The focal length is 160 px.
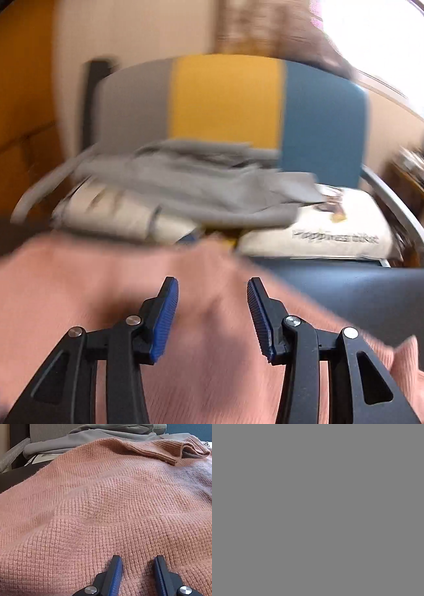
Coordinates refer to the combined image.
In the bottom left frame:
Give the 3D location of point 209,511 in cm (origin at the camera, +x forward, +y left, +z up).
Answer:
(14.6, -11.1, -0.1)

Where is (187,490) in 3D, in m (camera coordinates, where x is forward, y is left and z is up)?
(0.181, -0.103, 0.026)

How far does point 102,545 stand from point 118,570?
1.22 inches

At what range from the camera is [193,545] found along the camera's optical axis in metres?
0.114

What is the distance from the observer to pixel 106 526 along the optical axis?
145mm

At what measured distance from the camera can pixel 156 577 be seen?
0.096 metres

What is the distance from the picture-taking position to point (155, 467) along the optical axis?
0.741 feet

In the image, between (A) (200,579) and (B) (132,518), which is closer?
(A) (200,579)

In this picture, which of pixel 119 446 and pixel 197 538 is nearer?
pixel 197 538

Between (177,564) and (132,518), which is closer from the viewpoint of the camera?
(177,564)

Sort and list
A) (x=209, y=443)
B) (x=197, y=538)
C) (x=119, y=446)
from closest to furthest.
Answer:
(x=197, y=538)
(x=119, y=446)
(x=209, y=443)

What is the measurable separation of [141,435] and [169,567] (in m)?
0.691

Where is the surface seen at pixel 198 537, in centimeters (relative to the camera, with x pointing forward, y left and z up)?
(11.8, -7.9, -2.3)

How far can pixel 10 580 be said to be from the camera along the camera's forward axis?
0.298 ft

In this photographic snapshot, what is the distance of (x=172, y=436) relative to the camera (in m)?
0.650

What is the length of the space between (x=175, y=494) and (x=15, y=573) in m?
0.180

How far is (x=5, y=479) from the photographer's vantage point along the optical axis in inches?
11.77

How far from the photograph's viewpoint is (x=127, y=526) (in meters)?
0.141

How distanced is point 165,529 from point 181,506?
46 millimetres

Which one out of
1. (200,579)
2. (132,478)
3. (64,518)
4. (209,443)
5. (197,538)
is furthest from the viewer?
(209,443)

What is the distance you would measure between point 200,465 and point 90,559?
246 millimetres

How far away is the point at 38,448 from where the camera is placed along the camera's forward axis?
2.104 feet

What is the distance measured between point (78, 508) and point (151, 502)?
0.252 feet
